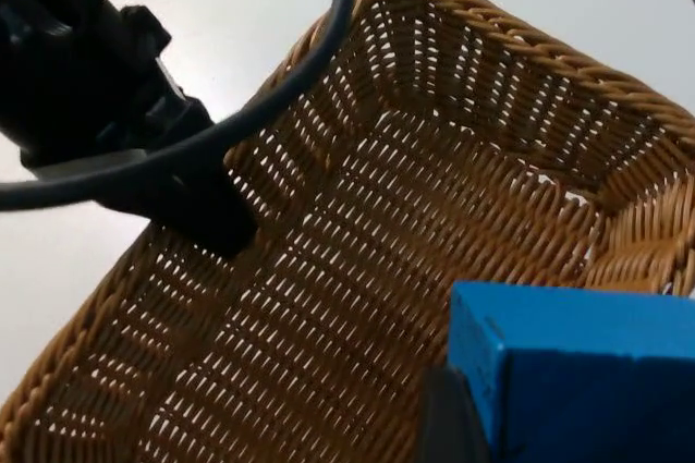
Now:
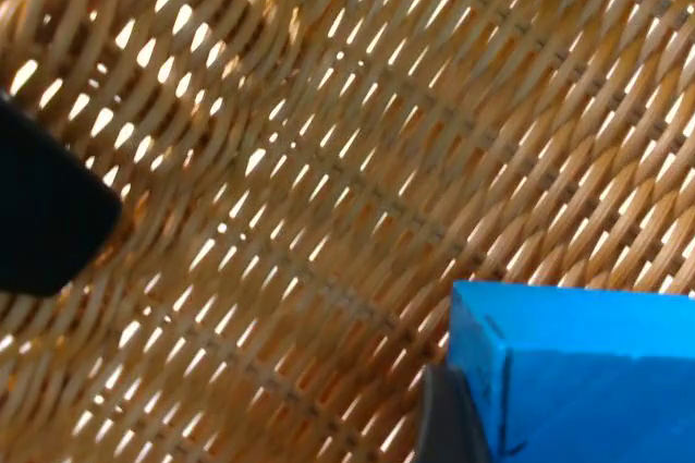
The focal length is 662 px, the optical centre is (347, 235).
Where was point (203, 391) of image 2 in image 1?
[278, 323]
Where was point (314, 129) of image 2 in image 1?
[334, 204]
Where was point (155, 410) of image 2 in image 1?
[255, 330]
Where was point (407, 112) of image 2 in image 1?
[377, 199]
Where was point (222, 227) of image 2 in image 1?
[290, 247]
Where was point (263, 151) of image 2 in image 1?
[311, 215]
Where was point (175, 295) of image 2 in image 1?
[267, 278]
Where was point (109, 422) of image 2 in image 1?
[234, 335]
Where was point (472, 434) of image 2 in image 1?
on the gripper
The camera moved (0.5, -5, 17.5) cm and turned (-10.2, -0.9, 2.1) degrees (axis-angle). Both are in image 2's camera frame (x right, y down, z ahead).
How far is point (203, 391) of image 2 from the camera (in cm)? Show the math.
Match in image 1: (278, 323)
Lens distortion: small
Corrected for the turn = (278, 323) rotated by (10.2, 0.9, -2.1) degrees = (290, 207)
Shift in y = 207 - 391 = -184 px
Pixels from centre = 207 - 235 = -28 px
Depth = (focal length * move down - pixels from centre * move ahead) / shift = (662 * (-5) - (-28) * 17.5) / (-184) = (-3310 - (-490)) / (-184) = -2820 / (-184) = 15.3 cm
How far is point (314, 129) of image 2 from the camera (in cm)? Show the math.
Match in image 1: (334, 204)
Lens distortion: small
Corrected for the turn = (334, 204) rotated by (10.2, 0.9, -2.1) degrees = (341, 84)
Shift in y = 84 - 129 = -45 px
Pixels from centre = 84 - 235 = -151 px
Depth = (focal length * move down - pixels from centre * move ahead) / shift = (662 * (-5) - (-151) * 17.5) / (-45) = (-3310 - (-2642.5)) / (-45) = -667.5 / (-45) = 14.8 cm
